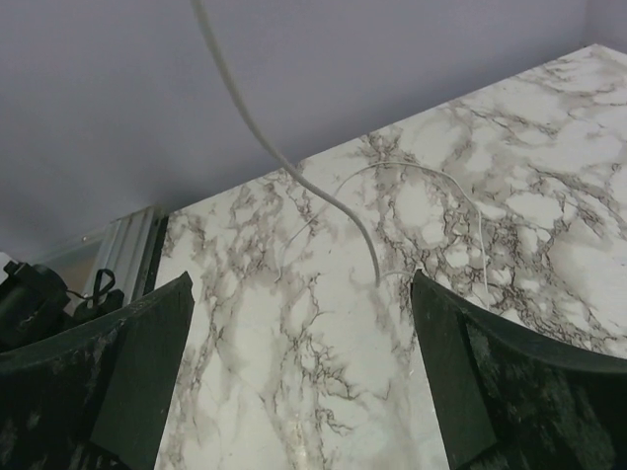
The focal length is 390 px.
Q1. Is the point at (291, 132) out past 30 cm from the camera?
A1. Yes.

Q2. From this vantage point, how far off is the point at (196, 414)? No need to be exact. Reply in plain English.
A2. I'd estimate 36 cm.

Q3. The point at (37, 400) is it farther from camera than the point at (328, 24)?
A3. No.

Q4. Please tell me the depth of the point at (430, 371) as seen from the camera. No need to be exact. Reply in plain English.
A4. 13 cm, roughly.

